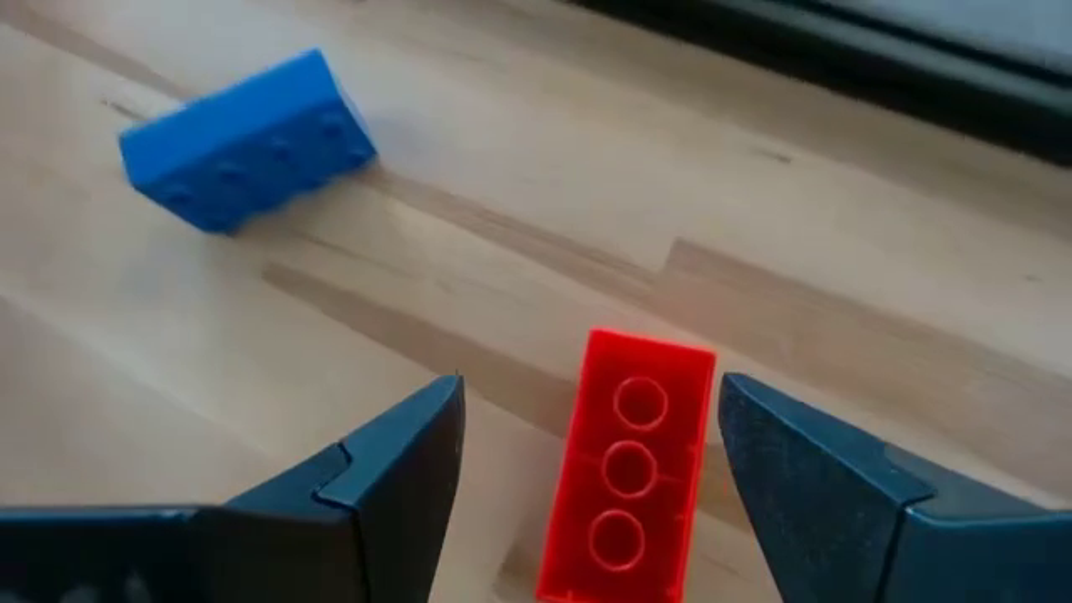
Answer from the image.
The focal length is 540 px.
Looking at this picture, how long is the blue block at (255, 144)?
The true length of the blue block at (255, 144), not its pixel size, is 6.4 centimeters.

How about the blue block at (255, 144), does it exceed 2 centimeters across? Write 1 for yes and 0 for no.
1

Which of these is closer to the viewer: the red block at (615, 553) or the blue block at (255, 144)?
Comparing the red block at (615, 553) and the blue block at (255, 144), the smaller distance from the camera belongs to the red block.

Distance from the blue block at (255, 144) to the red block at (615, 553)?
Measured point to point, the red block at (615, 553) and the blue block at (255, 144) are 14.9 centimeters apart.

